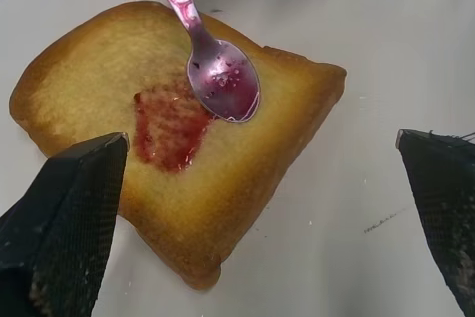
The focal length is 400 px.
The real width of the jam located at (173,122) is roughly 3.4 centimeters.
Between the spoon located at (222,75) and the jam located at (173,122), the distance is 2.9 centimeters.
